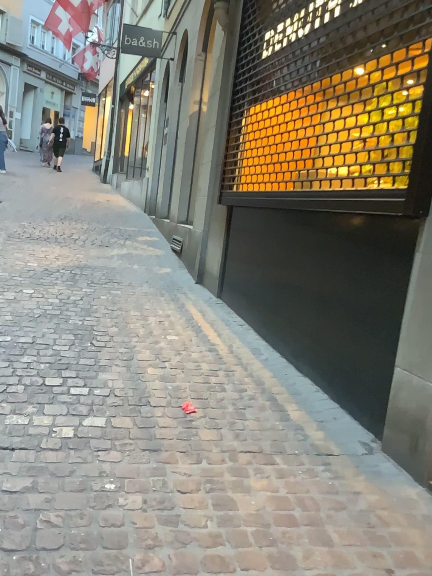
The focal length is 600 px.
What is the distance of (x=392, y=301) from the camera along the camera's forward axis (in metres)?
2.77

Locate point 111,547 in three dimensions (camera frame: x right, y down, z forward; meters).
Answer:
(-0.32, 0.78, 1.80)

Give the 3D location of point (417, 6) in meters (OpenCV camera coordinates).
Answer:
(0.89, -1.24, 2.69)

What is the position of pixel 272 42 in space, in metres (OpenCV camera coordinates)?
(0.40, -1.74, 4.32)

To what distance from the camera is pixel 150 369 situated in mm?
3346

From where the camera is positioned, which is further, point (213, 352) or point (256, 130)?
point (256, 130)

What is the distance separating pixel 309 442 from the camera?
2.71 m

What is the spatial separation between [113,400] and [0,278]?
2.44 metres

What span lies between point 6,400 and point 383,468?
1.69 m

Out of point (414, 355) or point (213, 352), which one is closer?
point (414, 355)

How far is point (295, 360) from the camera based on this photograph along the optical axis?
3.65 meters

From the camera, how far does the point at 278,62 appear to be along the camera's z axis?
4.16 meters

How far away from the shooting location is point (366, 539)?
2.02m

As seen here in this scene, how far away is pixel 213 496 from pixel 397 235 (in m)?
1.43

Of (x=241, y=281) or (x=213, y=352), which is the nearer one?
(x=213, y=352)

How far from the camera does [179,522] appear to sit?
1.98m

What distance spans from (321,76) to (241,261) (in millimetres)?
1714

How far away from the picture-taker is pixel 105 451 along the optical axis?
2.38 metres

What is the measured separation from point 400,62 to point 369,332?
4.06 feet

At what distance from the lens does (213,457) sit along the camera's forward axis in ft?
8.07

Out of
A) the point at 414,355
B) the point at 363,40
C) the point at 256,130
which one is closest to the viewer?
the point at 414,355

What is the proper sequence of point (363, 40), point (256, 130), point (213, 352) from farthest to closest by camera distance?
point (256, 130) > point (213, 352) > point (363, 40)

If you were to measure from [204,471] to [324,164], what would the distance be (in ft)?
6.02
